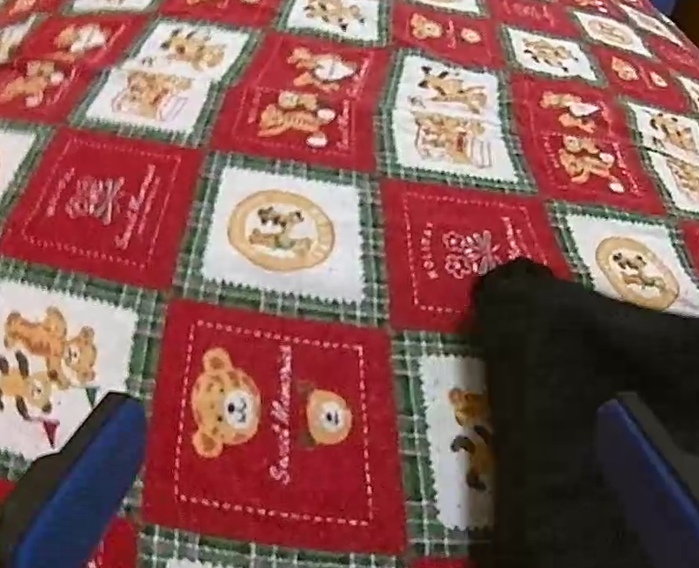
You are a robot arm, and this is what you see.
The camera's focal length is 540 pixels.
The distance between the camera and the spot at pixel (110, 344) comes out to 0.209 metres.
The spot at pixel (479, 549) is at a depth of 0.181 metres.
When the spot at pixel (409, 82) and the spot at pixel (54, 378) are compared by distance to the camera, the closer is the spot at pixel (54, 378).
